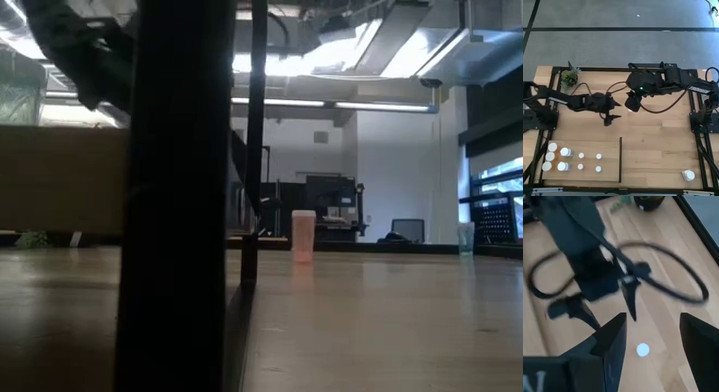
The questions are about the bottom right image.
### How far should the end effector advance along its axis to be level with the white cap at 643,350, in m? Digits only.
0.248

